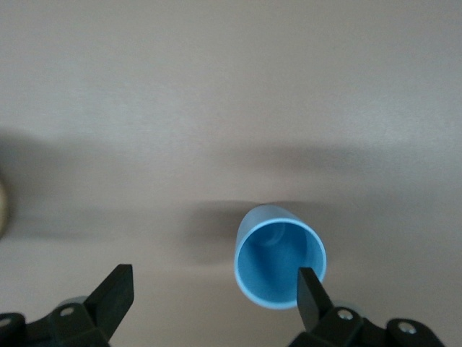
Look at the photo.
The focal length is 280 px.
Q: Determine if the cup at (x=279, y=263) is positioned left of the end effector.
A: no
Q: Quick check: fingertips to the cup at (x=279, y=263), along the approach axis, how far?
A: approximately 5.2 inches
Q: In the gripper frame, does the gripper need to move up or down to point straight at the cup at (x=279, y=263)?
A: down
